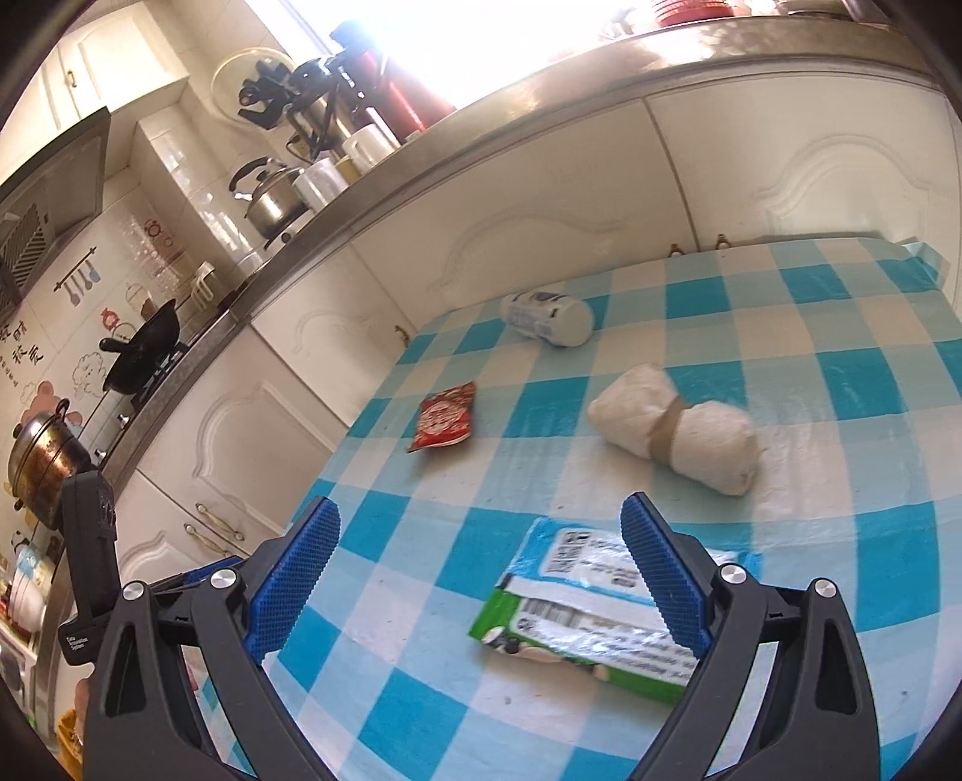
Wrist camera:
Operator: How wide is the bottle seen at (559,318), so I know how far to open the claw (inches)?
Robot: About 1.6 in.
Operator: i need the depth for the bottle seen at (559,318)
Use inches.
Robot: Maybe 10.8 in.
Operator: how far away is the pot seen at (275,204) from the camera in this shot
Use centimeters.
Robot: Depth: 70.8 cm.
